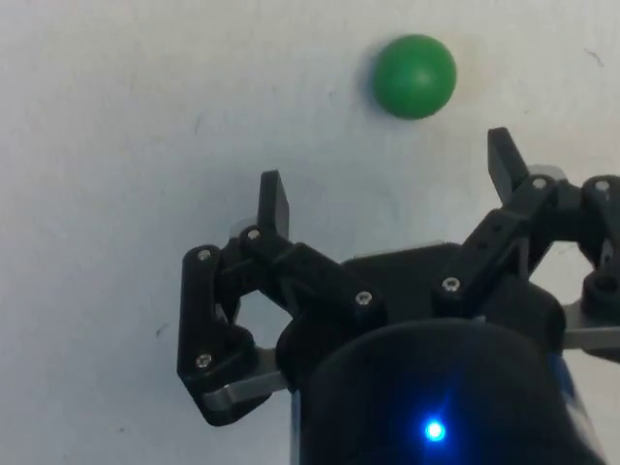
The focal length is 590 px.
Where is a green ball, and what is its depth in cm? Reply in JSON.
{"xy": [414, 79], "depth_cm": 29.6}
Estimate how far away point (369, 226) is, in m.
0.394
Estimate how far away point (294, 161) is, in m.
0.368
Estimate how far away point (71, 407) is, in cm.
50.5
